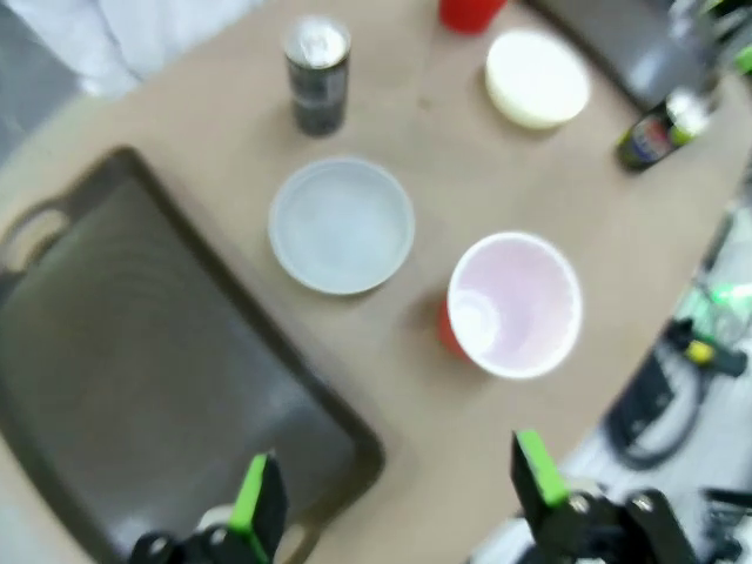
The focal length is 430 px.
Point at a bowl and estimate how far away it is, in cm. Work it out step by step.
Pixel: (341, 223)
Endpoints: (278, 194), (406, 258)
Apparent size = sqrt((406 - 278)^2 + (258 - 194)^2) = 143 px
Real size ≈ 11.6 cm
Distance from the camera = focal length * real size / apparent size = 430 * 11.6 / 143 = 34.9 cm
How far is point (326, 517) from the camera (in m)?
0.299
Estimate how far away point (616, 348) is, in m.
0.363
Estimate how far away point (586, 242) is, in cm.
37.8
